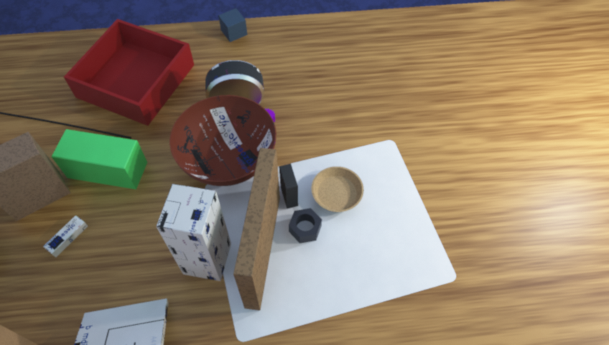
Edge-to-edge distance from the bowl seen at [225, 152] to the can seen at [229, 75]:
1.3 centimeters
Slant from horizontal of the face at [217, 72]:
30°
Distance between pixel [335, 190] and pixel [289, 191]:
7.9 centimeters
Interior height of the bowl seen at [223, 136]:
5.9 centimeters
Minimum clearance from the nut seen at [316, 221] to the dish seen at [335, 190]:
1.4 centimeters
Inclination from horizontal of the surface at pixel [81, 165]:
90°
